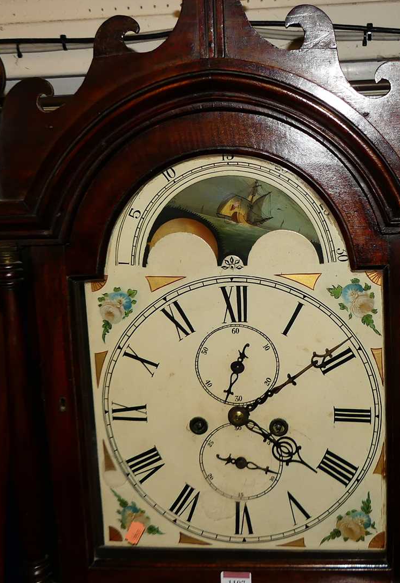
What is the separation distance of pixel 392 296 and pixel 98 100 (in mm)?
518

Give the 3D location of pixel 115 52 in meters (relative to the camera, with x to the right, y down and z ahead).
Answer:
(-0.12, -0.35, 1.05)

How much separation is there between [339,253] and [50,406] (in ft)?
1.69

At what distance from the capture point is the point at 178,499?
1157 mm

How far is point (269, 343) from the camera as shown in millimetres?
1101

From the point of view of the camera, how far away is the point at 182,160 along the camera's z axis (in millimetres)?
1066

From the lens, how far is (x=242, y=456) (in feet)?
3.71

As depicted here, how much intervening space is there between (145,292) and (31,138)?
0.95 feet

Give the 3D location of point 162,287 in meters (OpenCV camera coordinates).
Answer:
(-0.06, -0.01, 1.11)

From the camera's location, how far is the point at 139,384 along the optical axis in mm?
1141

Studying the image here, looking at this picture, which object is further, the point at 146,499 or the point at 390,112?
the point at 146,499

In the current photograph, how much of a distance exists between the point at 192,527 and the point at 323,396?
1.00 feet

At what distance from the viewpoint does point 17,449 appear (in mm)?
1167

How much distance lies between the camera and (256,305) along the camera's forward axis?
1095 millimetres

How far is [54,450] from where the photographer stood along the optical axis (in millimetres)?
1163

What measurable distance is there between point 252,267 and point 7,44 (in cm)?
81

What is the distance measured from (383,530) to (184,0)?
0.85 meters

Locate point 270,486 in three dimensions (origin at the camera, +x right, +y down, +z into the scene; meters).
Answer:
(0.11, 0.31, 1.13)

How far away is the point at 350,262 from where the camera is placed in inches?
41.2

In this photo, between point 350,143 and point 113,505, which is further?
point 113,505
